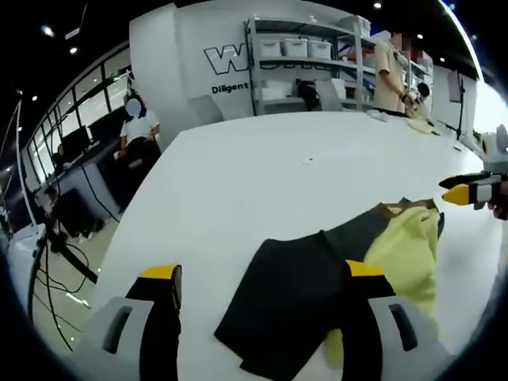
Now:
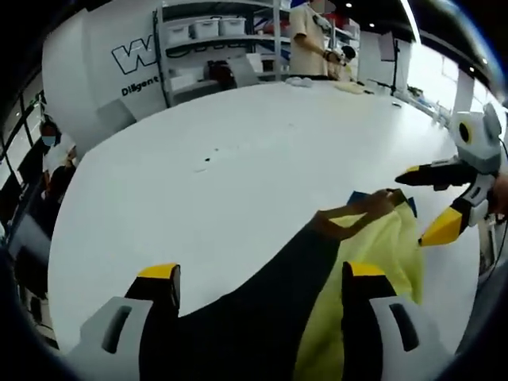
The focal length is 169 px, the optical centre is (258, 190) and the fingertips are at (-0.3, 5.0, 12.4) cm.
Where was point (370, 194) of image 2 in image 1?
[413, 202]
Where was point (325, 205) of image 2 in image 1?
[384, 201]
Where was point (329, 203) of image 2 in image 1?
[386, 200]
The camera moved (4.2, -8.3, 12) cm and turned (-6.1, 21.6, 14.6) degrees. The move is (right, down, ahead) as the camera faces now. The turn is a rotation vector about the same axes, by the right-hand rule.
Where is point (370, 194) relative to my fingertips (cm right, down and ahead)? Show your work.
Same point in image 1: (413, 202)
Lens distortion: too large to triangulate
Estimated depth ≈ 19.8 cm
Right of the camera ≈ 15.6 cm
Down from the camera ≈ 0.6 cm
Offset = (right, down, depth) − fingertips = (15.6, 0.6, 19.8) − (-0.3, 5.0, 12.4) = (15.9, -4.4, 7.4) cm
Between the fingers? no
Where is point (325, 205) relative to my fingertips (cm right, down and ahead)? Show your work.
Same point in image 1: (384, 201)
Lens distortion: too large to triangulate
Estimated depth ≈ 20.9 cm
Right of the camera ≈ 8.9 cm
Down from the camera ≈ 2.1 cm
Offset = (right, down, depth) − fingertips = (8.9, 2.1, 20.9) − (-0.3, 5.0, 12.4) = (9.2, -2.9, 8.5) cm
Between the fingers? no
